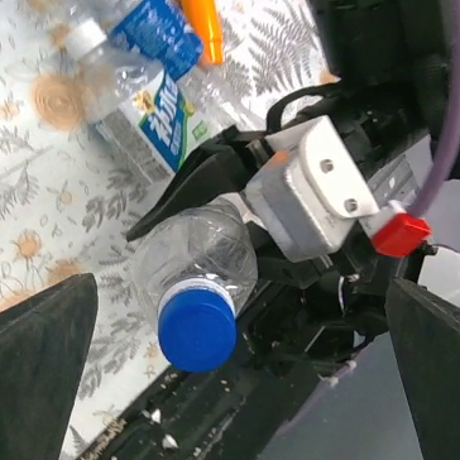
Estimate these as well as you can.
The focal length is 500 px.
### If you guide a person facing the camera toward the labelled bottle at column 137, row 105 by clock directions, with 12 straight ahead, is it closer to 9 o'clock or 3 o'clock?
A) 3 o'clock
B) 9 o'clock
A

### If a fog effect that thickens with distance were added to this image, which of the blue cap at column 196, row 320 or the labelled bottle at column 137, row 105 would stay more clearly visible?
A) the blue cap
B) the labelled bottle
A

